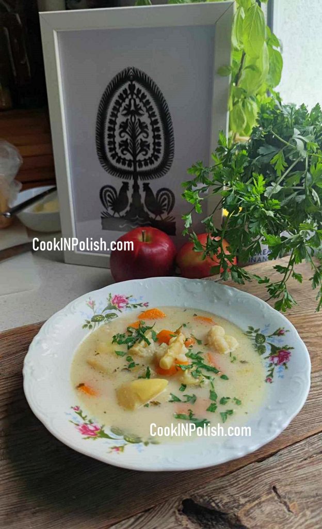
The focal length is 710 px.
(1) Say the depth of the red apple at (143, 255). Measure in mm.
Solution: 749mm.
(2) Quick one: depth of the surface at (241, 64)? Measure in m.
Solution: 0.770m.
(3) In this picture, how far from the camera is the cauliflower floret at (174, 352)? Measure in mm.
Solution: 580mm.
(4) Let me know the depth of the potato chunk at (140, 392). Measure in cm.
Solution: 54.7cm.
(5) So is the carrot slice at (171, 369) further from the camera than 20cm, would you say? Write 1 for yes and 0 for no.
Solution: 1
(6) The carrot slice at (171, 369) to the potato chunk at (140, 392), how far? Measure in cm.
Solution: 3.7cm.
